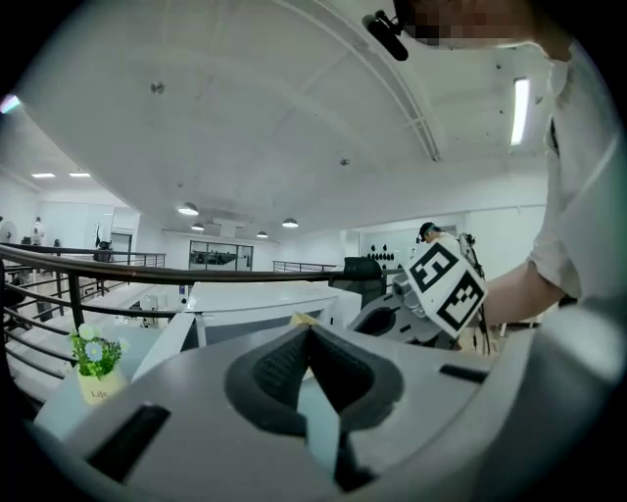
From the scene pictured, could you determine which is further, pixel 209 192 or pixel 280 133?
pixel 209 192

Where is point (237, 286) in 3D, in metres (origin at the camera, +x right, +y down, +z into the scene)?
(-0.244, 0.117, 0.435)

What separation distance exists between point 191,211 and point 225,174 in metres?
1.400

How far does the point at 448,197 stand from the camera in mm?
2423

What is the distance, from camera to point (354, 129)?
232.6 centimetres

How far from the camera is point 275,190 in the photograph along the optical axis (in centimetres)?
466.2

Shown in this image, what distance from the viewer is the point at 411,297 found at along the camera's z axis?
0.498 feet

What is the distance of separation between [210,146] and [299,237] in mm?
4446

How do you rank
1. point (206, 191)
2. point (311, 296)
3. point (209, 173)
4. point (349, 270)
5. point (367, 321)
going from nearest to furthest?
point (367, 321) < point (311, 296) < point (349, 270) < point (209, 173) < point (206, 191)

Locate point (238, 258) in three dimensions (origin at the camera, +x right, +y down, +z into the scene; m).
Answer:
(-3.286, 0.348, 6.035)

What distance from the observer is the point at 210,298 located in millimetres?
279

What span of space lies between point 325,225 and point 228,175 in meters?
3.408

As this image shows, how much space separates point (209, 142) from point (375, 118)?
3328 mm

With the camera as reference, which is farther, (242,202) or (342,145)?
(242,202)

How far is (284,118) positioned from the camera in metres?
2.119

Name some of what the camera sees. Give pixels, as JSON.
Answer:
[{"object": "small potted plant", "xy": [95, 363]}]

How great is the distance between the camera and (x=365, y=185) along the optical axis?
3.862m

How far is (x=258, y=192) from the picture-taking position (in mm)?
4660
